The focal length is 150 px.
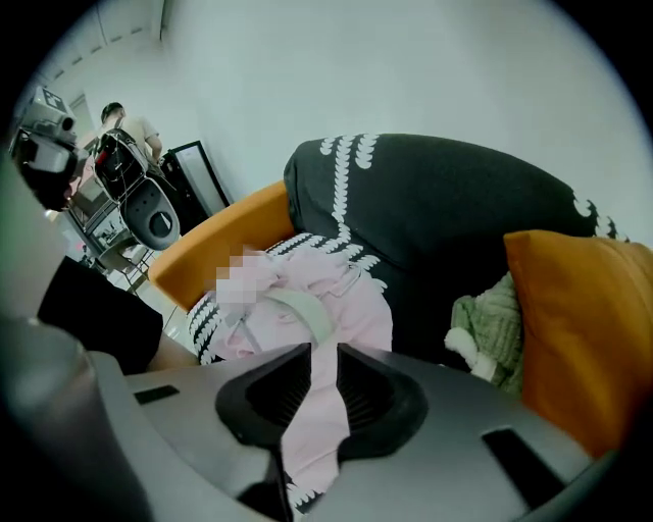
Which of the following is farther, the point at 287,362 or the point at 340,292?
the point at 340,292

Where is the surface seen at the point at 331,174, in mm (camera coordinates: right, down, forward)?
(13, -255, 402)

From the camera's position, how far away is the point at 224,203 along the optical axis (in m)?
1.388

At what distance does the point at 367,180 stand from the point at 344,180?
0.071 meters

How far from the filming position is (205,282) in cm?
41.9

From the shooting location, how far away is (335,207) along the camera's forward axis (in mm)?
441

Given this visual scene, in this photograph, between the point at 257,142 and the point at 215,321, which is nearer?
the point at 215,321

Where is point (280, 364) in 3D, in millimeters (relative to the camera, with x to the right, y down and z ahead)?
(-25, 54, 72)

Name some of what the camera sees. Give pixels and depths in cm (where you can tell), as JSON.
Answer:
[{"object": "cloth", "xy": [307, 295]}, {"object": "cushion", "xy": [582, 326]}, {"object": "seat", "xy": [210, 316], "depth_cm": 28.6}, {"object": "dark backrest", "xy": [430, 214], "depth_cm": 27.5}]

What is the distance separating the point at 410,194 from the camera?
0.287 m

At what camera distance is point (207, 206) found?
1310 millimetres

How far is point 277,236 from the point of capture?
55.6 centimetres

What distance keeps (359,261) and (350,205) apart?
0.157m

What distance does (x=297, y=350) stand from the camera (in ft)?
0.309

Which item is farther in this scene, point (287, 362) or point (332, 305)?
point (332, 305)

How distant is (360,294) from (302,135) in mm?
550

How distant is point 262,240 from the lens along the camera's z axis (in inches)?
20.49

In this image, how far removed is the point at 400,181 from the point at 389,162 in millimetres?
51
